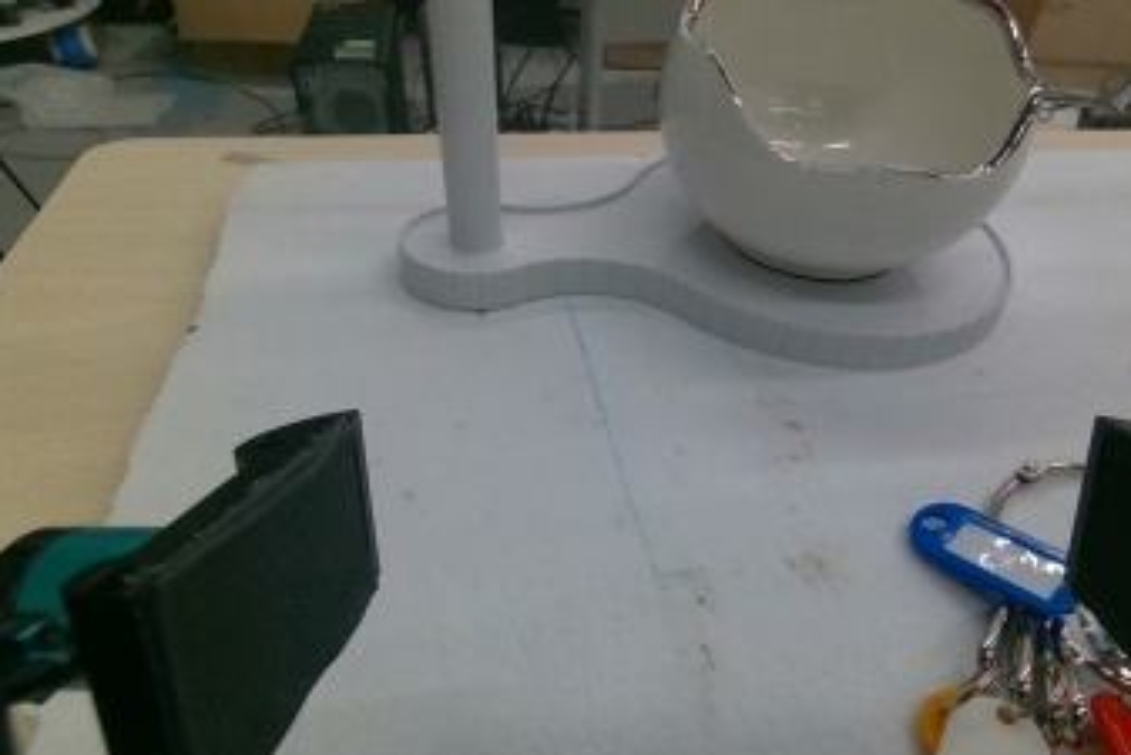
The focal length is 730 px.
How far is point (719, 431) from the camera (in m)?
0.233
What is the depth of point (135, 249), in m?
0.315
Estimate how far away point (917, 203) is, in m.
0.232
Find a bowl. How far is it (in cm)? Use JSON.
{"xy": [854, 105], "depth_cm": 31.1}
